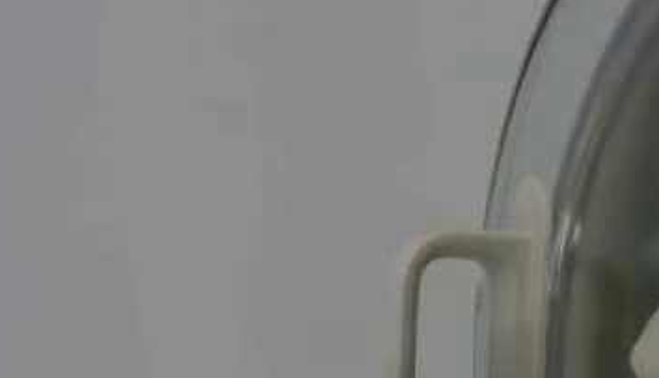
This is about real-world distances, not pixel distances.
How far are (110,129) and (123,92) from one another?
0.101 ft

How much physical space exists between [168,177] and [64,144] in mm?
82

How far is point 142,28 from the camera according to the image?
1.640ft

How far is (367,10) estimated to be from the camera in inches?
19.97

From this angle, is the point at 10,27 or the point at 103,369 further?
the point at 10,27

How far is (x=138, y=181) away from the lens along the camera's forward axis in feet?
1.574

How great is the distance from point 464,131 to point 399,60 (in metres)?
0.077

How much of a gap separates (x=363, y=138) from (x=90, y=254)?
226 millimetres

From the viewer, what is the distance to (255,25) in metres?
0.503

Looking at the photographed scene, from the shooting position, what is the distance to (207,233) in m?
0.474

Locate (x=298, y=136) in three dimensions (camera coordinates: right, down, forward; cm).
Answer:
(-2.3, -4.0, 49.0)

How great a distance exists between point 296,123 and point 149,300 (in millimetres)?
176

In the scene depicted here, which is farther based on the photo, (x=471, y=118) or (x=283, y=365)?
(x=471, y=118)

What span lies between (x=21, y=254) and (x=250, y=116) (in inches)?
7.85

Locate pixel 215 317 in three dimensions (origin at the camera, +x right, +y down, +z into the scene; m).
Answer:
(-0.086, 0.097, 0.463)

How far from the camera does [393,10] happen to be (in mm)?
508

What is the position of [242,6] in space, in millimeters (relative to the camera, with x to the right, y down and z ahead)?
(-68, -143, 505)

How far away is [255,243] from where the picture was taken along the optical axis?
1.555 feet

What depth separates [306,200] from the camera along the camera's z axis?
48.1 centimetres

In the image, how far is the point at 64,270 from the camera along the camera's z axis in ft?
1.527
